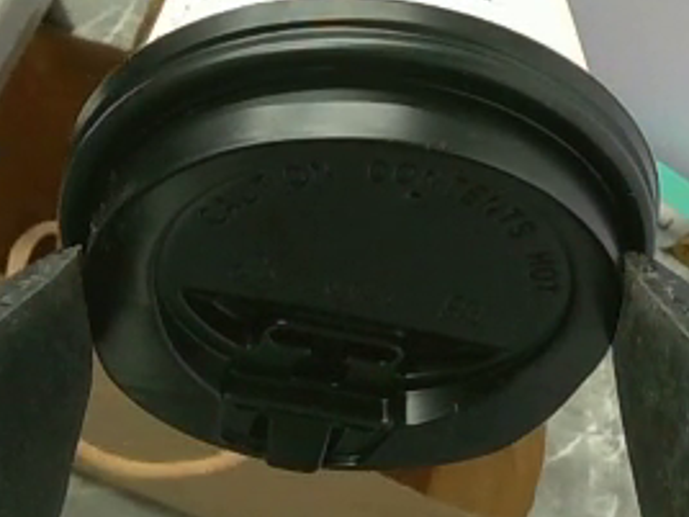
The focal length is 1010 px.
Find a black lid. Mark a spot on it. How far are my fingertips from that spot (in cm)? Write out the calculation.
Where the fingertips would meet: at (353, 277), depth ~ 14.9 cm
Black lid: at (356, 214), depth ~ 13.1 cm
Forward = object depth - fingertip depth = 13.1 - 14.9 = -1.8 cm
Right of the fingertips ~ 0.1 cm
Down from the fingertips ~ -1.0 cm
Distance = sqrt(forward**2 + right**2 + down**2) = sqrt((-1.8)**2 + 0.1**2 + (-1.0)**2) = 2.1 cm
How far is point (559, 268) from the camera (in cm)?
13.8
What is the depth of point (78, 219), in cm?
14.2
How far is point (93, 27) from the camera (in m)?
0.805
